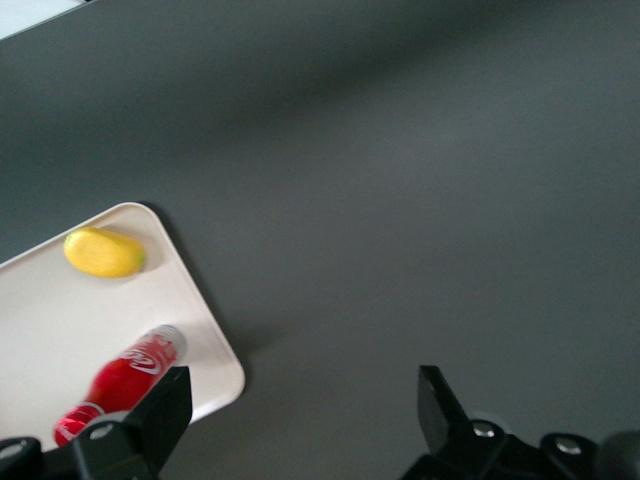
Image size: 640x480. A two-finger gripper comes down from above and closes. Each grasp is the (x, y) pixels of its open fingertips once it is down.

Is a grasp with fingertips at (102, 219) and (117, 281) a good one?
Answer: Yes

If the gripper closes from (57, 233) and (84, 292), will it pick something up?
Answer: No

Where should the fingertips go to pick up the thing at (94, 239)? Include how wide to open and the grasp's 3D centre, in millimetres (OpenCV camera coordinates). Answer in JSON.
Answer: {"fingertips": [[100, 280], [123, 223]], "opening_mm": 70, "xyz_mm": [-240, 13, 430]}

